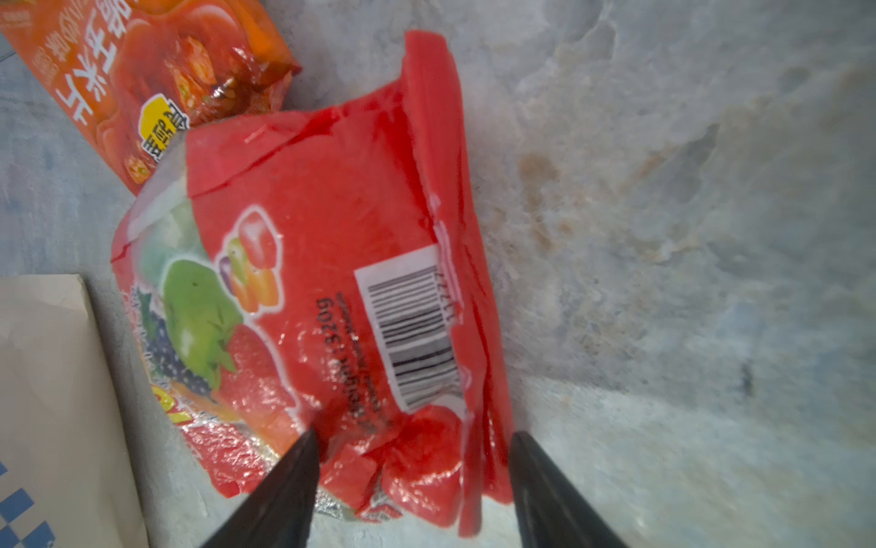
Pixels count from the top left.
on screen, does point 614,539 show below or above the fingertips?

In the shot, point 614,539 is below the fingertips.

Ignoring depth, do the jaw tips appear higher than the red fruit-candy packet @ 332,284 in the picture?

Nope.

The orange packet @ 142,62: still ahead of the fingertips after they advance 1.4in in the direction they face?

Yep

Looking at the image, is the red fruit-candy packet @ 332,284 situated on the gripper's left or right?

I'd say left.

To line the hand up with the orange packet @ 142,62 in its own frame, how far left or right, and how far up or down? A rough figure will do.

Shift 11cm to the left and 10cm up.

